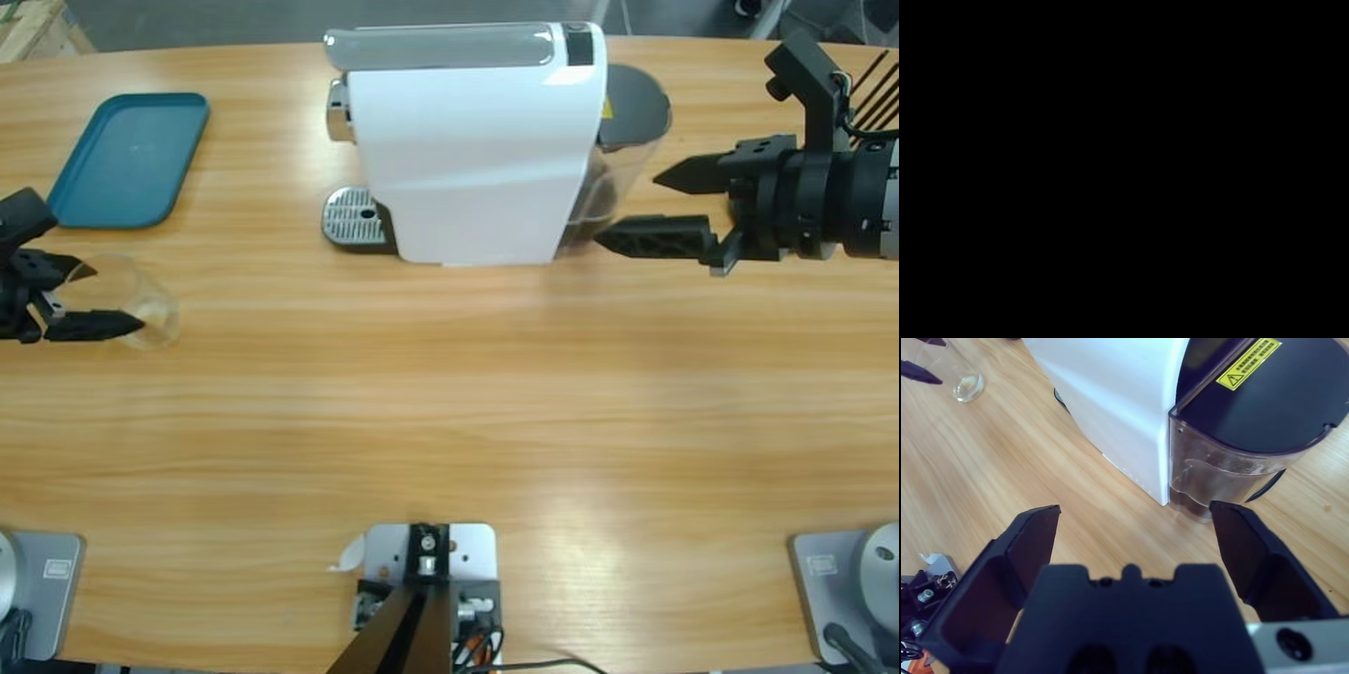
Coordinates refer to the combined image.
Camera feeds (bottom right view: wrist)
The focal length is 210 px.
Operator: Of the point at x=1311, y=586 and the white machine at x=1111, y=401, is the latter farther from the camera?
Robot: Yes
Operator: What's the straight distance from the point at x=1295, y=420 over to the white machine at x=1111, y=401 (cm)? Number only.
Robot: 12
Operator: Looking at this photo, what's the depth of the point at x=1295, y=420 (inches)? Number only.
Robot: 4
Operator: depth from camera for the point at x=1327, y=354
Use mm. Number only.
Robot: 110
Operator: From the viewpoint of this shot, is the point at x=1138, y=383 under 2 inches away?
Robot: No
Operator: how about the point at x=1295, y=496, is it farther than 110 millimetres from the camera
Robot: Yes
